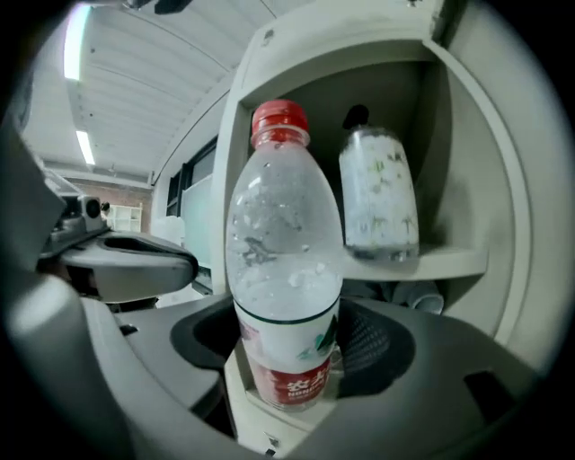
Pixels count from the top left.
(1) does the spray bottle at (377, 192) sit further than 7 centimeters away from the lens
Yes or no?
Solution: yes
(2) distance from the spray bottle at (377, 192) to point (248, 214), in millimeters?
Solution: ~99 millimeters
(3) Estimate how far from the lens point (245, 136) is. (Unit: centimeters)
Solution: ~15.3 centimeters
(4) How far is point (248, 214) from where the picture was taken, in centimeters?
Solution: ~5.3 centimeters
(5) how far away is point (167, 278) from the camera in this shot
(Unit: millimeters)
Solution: ~75 millimeters
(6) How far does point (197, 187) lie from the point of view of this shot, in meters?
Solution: ~1.785 meters
